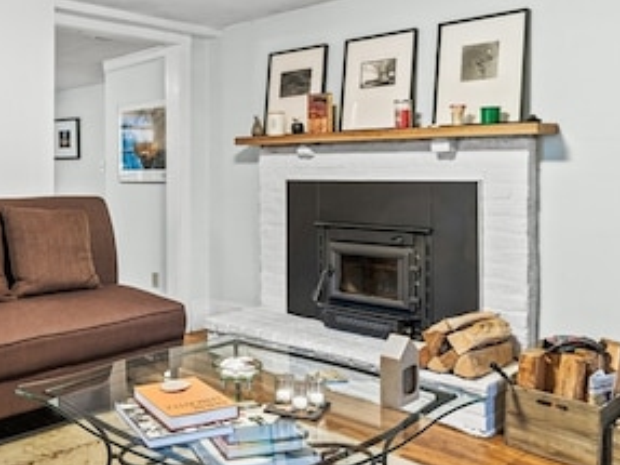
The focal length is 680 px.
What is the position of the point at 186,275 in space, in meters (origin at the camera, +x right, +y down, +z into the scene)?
(-0.93, 0.32, 5.05)

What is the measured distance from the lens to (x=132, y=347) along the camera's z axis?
299cm

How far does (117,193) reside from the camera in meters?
6.05

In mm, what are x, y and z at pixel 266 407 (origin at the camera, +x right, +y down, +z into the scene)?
(-139, 508, 2049)

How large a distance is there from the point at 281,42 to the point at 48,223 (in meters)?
2.16

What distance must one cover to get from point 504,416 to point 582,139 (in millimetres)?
1325

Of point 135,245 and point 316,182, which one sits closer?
point 316,182

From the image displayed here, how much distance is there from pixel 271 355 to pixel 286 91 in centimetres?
232

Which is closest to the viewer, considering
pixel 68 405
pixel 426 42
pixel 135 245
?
pixel 68 405

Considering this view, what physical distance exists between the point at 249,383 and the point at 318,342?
165 cm

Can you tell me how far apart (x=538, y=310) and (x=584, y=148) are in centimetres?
82

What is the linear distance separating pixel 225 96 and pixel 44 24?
5.21 ft

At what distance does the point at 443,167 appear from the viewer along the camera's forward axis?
3.85 metres

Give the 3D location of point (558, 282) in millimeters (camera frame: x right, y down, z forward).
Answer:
(1150, 224, 3635)

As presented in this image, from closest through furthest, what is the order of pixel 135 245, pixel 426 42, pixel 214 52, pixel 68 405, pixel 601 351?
1. pixel 68 405
2. pixel 601 351
3. pixel 426 42
4. pixel 214 52
5. pixel 135 245

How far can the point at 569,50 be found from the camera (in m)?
3.50

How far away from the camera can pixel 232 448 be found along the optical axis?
1.69 meters

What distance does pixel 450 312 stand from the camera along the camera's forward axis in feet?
12.7

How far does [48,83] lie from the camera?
3.66m

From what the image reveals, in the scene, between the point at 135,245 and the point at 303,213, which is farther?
the point at 135,245

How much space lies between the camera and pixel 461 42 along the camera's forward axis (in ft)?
12.5

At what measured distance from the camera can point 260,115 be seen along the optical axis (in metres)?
4.69

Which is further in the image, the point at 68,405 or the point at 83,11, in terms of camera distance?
the point at 83,11
